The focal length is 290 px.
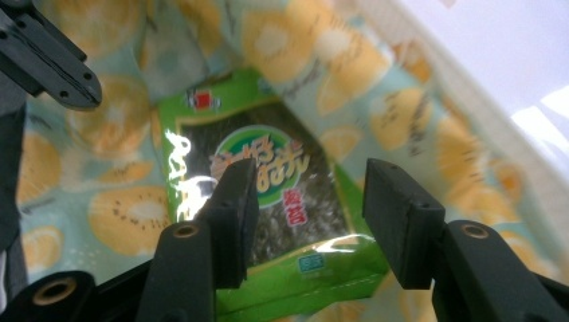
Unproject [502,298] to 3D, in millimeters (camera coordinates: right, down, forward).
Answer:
(37, 23, 49)

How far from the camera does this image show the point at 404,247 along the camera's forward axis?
7.4cm

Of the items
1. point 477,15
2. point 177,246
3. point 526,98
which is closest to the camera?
point 177,246

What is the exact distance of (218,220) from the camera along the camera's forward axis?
71 mm

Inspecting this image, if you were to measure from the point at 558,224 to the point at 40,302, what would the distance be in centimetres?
20.8

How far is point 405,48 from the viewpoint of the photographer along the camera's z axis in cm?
19.5

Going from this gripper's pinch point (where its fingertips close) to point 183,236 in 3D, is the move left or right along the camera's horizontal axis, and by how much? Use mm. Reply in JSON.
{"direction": "left", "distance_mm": 31}

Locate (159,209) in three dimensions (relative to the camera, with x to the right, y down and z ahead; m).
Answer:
(-0.066, 0.026, 0.153)

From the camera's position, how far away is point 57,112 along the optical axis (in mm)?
159

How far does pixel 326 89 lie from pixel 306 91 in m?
0.012

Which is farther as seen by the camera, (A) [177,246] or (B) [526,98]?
(B) [526,98]

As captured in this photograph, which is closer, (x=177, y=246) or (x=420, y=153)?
(x=177, y=246)

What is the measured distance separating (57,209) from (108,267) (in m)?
0.036

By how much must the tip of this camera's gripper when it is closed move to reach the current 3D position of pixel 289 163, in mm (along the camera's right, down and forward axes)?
(-6, -5, 55)

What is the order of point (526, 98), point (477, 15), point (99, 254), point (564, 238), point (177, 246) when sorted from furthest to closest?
point (477, 15), point (526, 98), point (564, 238), point (99, 254), point (177, 246)

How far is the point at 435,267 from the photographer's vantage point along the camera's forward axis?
0.235 ft

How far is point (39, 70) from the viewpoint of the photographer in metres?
0.109

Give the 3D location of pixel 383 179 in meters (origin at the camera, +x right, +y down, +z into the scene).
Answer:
(0.029, 0.005, 0.086)

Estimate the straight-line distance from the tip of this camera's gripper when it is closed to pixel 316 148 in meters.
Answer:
0.060

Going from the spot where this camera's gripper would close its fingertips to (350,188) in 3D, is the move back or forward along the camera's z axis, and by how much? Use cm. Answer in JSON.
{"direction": "forward", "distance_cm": 4.5}

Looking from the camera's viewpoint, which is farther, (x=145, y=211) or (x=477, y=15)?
(x=477, y=15)

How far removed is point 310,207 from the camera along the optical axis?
0.156m

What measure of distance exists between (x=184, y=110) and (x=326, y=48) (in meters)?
0.093

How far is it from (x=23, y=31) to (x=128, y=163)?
0.258 ft

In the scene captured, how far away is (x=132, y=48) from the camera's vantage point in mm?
171

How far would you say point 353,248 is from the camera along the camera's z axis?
0.146 m

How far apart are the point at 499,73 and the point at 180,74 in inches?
8.75
